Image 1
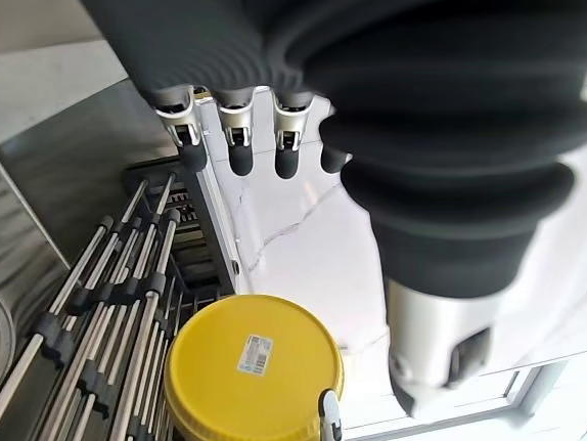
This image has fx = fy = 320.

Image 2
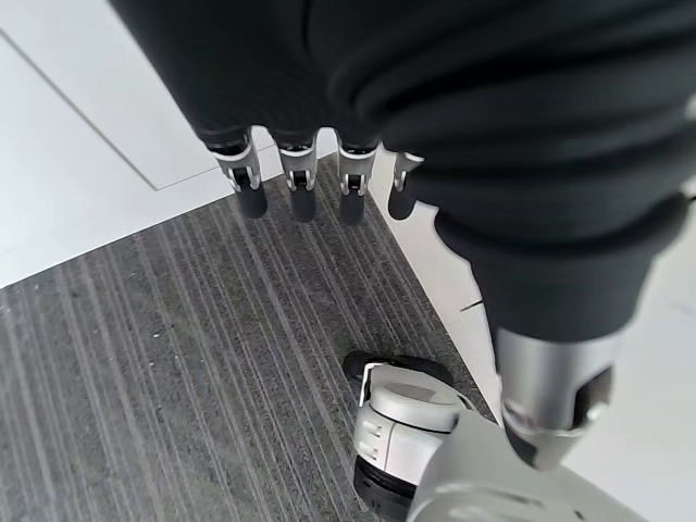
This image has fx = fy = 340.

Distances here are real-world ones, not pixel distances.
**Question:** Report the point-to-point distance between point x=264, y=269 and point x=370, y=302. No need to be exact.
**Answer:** About 215 millimetres apart.

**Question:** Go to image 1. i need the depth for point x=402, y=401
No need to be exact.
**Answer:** It's about 85 millimetres away.

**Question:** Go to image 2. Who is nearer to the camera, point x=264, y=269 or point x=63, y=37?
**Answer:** Point x=63, y=37 is in front.

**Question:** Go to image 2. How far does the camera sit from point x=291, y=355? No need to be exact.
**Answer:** Roughly 626 millimetres.

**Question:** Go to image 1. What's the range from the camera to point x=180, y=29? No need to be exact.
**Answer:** Close to 63 millimetres.

